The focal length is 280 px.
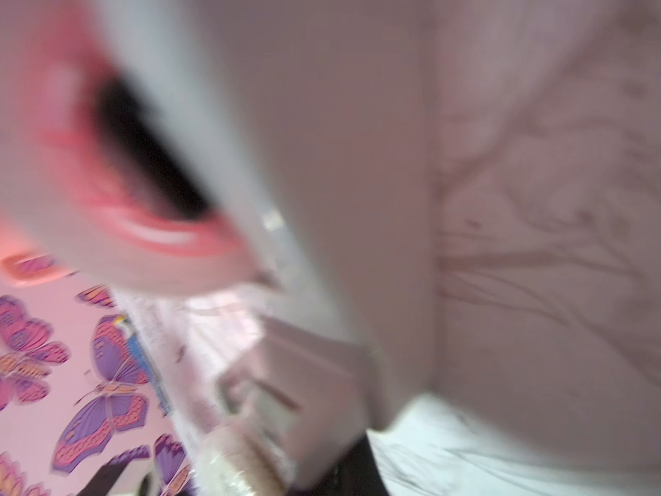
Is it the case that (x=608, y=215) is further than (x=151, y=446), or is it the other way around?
(x=151, y=446)

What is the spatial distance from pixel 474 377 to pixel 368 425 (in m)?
0.030

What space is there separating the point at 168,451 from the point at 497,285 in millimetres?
932

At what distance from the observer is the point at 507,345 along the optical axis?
64mm

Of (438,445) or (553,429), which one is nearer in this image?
(553,429)

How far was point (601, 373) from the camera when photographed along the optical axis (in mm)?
53

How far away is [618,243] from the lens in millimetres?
45

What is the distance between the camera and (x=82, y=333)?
2.208 feet

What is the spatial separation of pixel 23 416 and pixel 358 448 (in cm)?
87.3

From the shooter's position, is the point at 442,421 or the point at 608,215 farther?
the point at 442,421

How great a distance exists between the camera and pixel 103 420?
0.663 meters

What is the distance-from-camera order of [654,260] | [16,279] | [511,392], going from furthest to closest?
[16,279] → [511,392] → [654,260]

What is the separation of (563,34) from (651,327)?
0.047 m

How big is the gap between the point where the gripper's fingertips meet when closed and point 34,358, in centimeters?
84.6

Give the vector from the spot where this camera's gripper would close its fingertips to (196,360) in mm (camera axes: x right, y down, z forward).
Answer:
(-136, 55, 187)

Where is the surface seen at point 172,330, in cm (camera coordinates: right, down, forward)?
(-17.9, 8.7, 32.0)

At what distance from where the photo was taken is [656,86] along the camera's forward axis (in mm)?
37

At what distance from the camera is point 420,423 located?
0.092 metres

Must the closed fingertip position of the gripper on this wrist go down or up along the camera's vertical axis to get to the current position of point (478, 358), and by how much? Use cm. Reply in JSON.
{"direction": "up", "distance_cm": 2.3}

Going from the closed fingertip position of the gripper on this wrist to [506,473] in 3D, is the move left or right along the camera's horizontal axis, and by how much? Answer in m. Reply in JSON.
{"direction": "right", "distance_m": 0.045}

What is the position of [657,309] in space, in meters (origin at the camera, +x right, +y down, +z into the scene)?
(0.054, 0.009, 0.045)

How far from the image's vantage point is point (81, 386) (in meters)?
0.652

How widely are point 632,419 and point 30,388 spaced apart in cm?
92.0

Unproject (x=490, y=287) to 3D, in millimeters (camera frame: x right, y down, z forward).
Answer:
(36, 8, 62)

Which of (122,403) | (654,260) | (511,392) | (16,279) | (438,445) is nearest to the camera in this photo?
(654,260)

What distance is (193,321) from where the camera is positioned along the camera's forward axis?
24.4 centimetres

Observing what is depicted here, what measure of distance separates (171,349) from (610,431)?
0.408 m
